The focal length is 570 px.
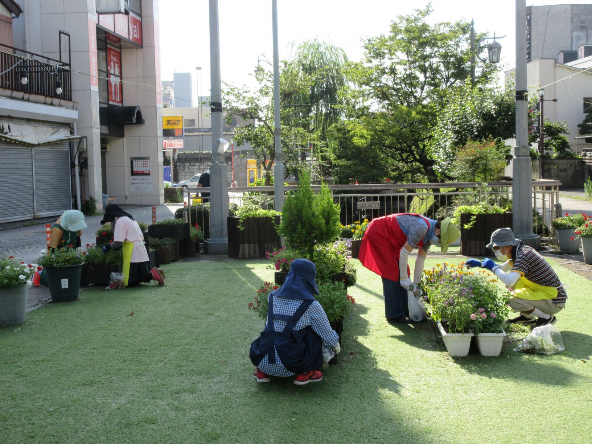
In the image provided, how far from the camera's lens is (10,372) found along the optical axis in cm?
549

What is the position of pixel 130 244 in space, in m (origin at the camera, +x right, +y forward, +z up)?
(-2.74, 9.41, -0.37)

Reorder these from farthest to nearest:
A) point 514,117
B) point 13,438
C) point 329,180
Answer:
point 329,180
point 514,117
point 13,438

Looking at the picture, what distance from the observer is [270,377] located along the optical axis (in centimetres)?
509

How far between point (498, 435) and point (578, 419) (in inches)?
26.9

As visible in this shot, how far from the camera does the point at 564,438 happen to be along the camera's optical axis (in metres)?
3.91

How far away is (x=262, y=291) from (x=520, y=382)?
267 cm

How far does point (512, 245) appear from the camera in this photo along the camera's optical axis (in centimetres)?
636

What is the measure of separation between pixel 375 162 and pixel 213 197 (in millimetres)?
12029

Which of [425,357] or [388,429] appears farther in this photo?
[425,357]

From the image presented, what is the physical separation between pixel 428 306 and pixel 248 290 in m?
3.52

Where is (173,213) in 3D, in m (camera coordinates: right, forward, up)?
(-5.37, 24.81, 0.37)

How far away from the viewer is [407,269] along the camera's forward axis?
692 cm

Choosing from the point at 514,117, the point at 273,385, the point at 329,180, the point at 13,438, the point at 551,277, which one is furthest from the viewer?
the point at 329,180

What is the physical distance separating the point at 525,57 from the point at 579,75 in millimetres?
38512

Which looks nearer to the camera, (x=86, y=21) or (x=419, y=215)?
(x=419, y=215)

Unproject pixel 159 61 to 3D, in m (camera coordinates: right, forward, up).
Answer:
(-6.97, 29.06, 8.24)

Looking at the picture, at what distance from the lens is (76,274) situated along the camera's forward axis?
342 inches

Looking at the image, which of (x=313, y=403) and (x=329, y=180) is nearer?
(x=313, y=403)

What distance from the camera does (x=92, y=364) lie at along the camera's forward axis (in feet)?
18.6

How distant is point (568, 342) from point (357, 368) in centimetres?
235

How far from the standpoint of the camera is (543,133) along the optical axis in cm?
3809

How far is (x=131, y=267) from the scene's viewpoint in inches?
376
